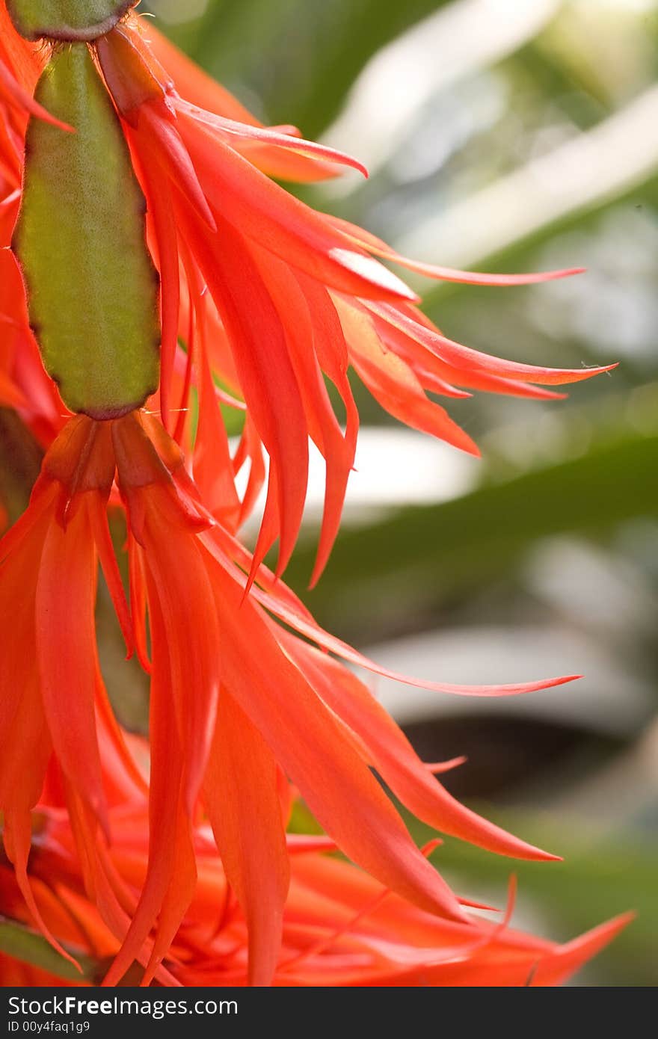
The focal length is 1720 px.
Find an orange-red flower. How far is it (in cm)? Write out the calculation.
Location: (284, 291)
Opposite edges: (101, 42), (466, 449)
Apparent size = sqrt((466 - 101)^2 + (449 - 42)^2) = 547 px
Real size: about 6.9 cm
Distance = focal length * real size / apparent size = 1720 * 6.9 / 547 = 21.7 cm
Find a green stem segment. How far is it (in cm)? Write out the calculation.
Location: (87, 247)
Opposite edges: (63, 50), (106, 418)
Apparent size = sqrt((106 - 63)^2 + (418 - 50)^2) = 371 px
Real size: about 4.7 cm
Distance = focal length * real size / apparent size = 1720 * 4.7 / 371 = 21.8 cm
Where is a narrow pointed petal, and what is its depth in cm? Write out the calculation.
Location: (250, 831)
Opposite edges: (224, 690), (271, 983)
Apparent size = sqrt((271 - 224)^2 + (983 - 690)^2) = 297 px
Real size: about 3.9 cm
Distance = focal length * real size / apparent size = 1720 * 3.9 / 297 = 22.6 cm
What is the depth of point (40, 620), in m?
0.223
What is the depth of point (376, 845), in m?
0.222
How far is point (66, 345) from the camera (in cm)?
22.3
